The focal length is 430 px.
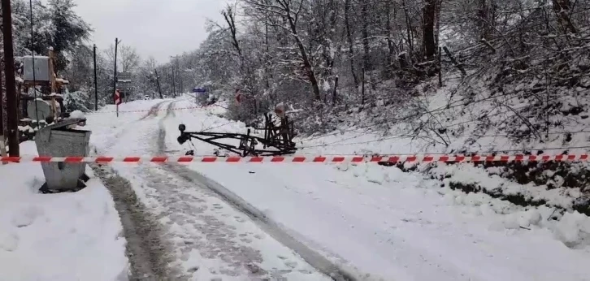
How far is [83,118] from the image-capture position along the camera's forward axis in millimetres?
8281

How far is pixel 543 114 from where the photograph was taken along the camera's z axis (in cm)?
782

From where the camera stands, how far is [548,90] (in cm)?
785

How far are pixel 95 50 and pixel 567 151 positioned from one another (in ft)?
167

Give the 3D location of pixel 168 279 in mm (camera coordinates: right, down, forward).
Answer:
(-1278, 1409, 4379)

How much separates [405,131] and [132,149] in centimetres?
809

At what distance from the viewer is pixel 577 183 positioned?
6180 millimetres

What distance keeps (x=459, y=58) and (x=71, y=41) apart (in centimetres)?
3000

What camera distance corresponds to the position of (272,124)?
12.5 meters

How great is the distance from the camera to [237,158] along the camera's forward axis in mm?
7887

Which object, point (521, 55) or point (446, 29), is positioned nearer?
point (521, 55)

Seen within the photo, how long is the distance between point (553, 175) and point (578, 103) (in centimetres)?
185

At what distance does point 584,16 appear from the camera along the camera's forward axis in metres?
6.70

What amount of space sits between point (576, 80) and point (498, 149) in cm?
194

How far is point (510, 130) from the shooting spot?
26.4 feet

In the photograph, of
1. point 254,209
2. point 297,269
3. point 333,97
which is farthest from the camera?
point 333,97

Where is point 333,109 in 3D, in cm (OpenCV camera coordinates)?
(148, -120, 1666)

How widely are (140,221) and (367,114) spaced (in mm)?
9436

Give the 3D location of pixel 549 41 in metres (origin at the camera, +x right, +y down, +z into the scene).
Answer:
(4.14, -1.62, 7.04)

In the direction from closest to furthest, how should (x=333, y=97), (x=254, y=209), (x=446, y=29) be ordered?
(x=254, y=209), (x=446, y=29), (x=333, y=97)

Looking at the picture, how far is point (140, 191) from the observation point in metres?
7.75

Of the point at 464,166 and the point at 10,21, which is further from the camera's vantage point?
the point at 10,21

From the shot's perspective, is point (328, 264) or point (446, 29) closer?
point (328, 264)
